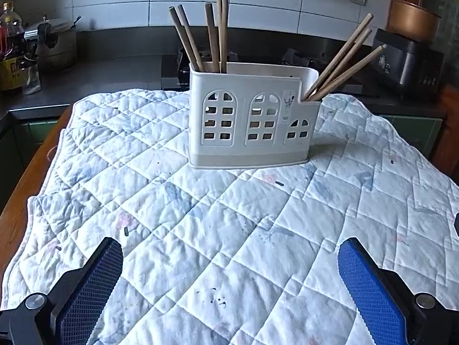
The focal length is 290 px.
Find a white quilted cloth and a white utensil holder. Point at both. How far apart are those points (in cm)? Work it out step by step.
White quilted cloth: at (231, 318), depth ≈ 23.0 cm
White utensil holder: at (249, 115), depth ≈ 38.5 cm
Gap in the image plane ≈ 20.2 cm
Depth gap = 38.5 - 23.0 = 15.5 cm
Distance = √(gap in the image plane² + depth gap²) = √(20.2² + 15.5²) = 25.5 cm
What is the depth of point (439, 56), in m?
0.861
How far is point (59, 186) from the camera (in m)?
0.354
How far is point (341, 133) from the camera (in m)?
0.563
